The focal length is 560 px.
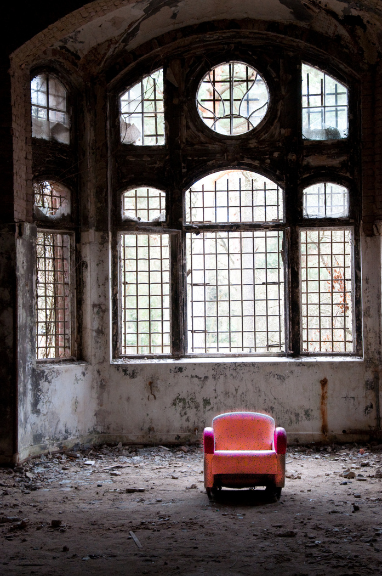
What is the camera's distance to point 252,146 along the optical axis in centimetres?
753

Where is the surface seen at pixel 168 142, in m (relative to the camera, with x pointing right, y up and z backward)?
(-0.30, 1.94, -7.57)

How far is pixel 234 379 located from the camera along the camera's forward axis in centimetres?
730

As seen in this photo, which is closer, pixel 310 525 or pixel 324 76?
pixel 310 525

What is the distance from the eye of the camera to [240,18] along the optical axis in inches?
289

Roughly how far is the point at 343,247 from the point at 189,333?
235 cm

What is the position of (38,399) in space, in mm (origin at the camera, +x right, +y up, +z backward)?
(-1788, -1298, -6615)

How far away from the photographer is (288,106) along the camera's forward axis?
7.49 meters

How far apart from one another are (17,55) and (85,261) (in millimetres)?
2564

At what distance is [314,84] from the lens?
7.51 metres

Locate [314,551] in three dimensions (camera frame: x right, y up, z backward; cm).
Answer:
(87, -185, -398)

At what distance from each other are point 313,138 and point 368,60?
116 cm

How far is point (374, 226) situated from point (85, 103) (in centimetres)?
406

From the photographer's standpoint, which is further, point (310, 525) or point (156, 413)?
point (156, 413)

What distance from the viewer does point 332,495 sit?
5.37 m

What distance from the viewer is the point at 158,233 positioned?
7570 mm

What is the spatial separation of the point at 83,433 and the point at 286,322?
3.00 m

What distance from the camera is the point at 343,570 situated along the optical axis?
3.67 metres

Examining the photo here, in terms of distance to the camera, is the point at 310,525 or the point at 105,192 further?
the point at 105,192

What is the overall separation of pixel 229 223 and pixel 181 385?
2.24 meters

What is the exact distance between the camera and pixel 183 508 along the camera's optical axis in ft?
16.5

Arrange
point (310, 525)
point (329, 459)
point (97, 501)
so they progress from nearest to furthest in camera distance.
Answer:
point (310, 525), point (97, 501), point (329, 459)

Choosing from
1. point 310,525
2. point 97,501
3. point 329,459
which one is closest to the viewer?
point 310,525
